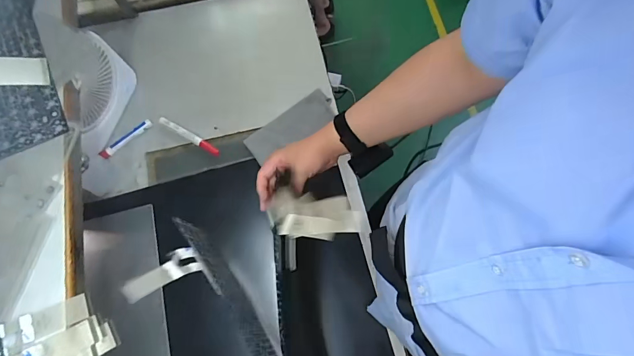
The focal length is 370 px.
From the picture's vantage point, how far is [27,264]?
0.41 metres

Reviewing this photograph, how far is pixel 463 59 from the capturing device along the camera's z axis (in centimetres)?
46.1

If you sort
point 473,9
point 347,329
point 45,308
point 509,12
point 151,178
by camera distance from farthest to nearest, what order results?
1. point 151,178
2. point 347,329
3. point 45,308
4. point 473,9
5. point 509,12

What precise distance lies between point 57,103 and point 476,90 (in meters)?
0.54

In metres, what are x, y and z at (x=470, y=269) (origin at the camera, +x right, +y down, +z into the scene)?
(0.137, 0.082, 0.328)

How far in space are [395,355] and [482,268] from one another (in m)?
0.35

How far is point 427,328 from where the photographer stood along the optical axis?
0.38m

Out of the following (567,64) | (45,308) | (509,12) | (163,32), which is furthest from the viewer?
(163,32)

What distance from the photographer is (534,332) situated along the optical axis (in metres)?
0.28

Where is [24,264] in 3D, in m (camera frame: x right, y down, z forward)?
(-0.322, 0.095, 0.405)

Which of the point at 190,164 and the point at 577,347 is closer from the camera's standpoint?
the point at 577,347

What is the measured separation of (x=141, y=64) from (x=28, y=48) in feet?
1.11

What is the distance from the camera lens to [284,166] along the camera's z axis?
57.3 cm

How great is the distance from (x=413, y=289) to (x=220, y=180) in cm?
46.0

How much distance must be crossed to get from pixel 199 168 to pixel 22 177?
30.0cm

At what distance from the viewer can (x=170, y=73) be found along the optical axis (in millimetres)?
833

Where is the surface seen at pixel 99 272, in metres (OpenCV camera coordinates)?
(-0.378, 0.164, 0.639)

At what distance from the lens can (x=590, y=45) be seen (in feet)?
0.69

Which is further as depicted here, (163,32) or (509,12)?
(163,32)

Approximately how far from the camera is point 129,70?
2.442 feet

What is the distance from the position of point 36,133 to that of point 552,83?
54.7 cm

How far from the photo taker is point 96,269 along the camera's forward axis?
63.7 centimetres

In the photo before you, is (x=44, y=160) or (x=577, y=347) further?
(x=44, y=160)
